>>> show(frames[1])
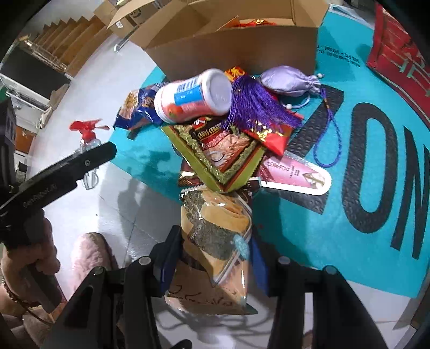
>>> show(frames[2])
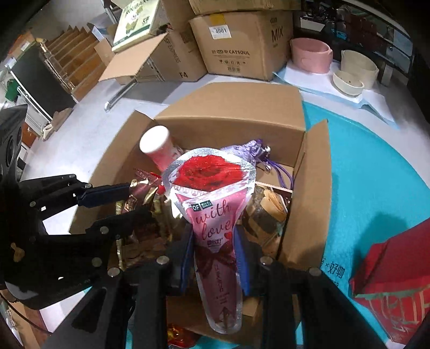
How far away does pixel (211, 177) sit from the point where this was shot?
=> Depth: 13.2 cm.
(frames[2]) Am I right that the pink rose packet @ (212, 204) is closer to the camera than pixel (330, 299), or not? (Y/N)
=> N.
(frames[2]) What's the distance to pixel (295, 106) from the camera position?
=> Depth: 20.9 cm.
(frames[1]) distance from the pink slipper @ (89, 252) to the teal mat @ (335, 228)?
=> The distance is about 34.3 cm.
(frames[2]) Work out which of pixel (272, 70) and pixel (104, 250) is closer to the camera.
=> Pixel (104, 250) is the nearer one.
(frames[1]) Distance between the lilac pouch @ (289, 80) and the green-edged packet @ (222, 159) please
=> Best guess: 11.7 cm.
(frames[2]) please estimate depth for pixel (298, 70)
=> About 36.6 cm.
